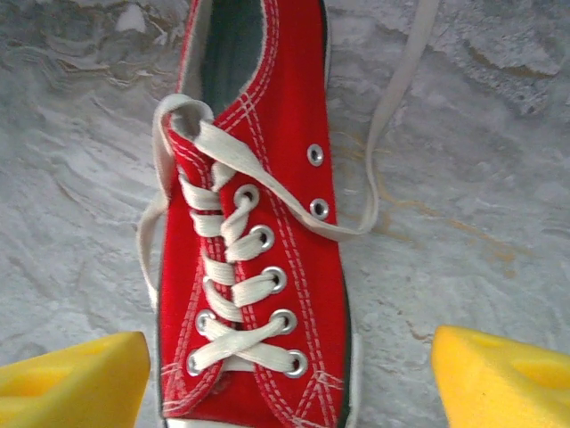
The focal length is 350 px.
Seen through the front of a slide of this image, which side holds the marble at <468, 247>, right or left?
right
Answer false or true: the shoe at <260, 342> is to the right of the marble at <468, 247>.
false
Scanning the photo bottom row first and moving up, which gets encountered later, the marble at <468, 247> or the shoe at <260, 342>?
the marble
